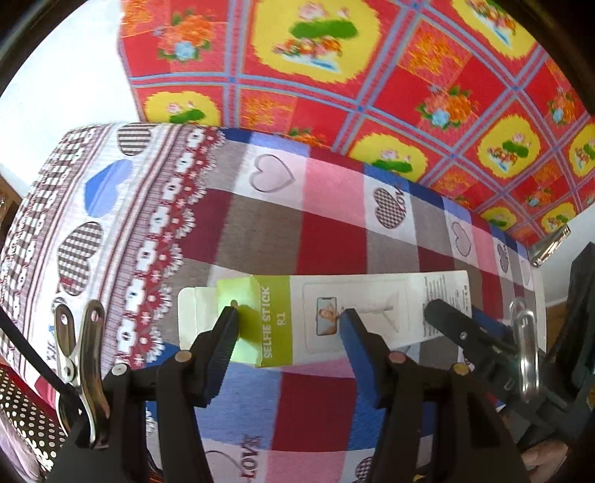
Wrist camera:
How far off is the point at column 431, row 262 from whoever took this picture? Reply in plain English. Roughly 9.8 in from the viewpoint.
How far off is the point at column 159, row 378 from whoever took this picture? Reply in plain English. Roughly 2.4 in from the viewpoint.
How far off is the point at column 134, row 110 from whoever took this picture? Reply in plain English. Roughly 8.8 in from the viewpoint.
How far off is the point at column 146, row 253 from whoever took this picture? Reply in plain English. Roughly 7.5 in from the viewpoint.
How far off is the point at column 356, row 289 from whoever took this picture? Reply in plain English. Roughly 5.3 in from the viewpoint.
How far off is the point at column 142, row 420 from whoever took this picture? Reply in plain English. Roughly 2.2 in from the viewpoint.
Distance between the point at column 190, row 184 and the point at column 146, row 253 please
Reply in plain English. Around 3.4 in.
